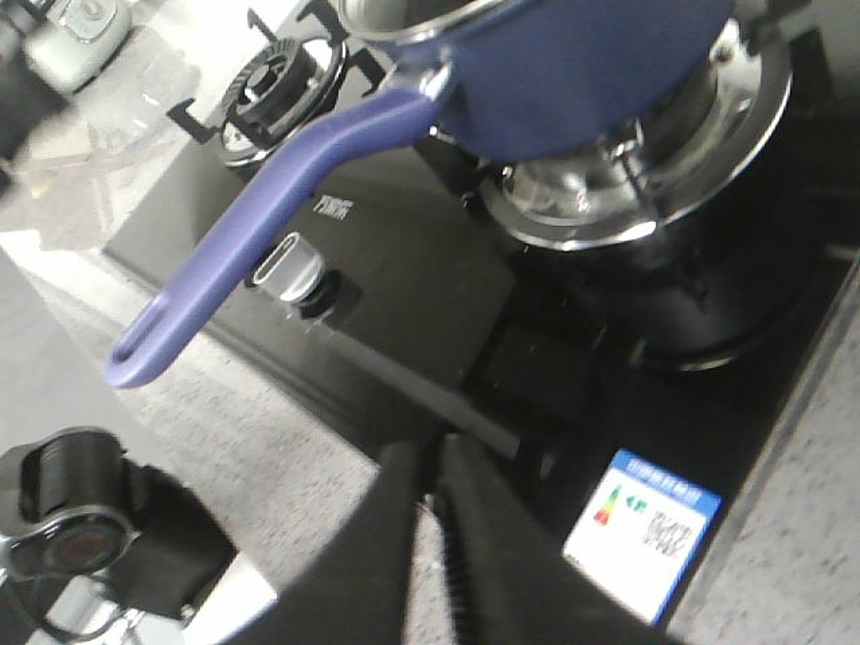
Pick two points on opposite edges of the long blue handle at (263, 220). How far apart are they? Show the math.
True size ≈ 16.5 cm
Opposite edges: (107, 364), (410, 86)
Size in the image = √((410 - 107)² + (364 - 86)²) = 411 px
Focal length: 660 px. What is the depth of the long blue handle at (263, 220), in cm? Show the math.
Depth = focal length × true size / size in the image = 660 × 16.5 / 411 = 26.5 cm
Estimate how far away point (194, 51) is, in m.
0.999
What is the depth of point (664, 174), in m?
0.334
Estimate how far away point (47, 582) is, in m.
0.422
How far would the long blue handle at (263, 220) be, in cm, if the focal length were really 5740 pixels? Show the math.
Depth = focal length × true size / size in the image = 5740 × 16.5 / 411 = 230.4 cm
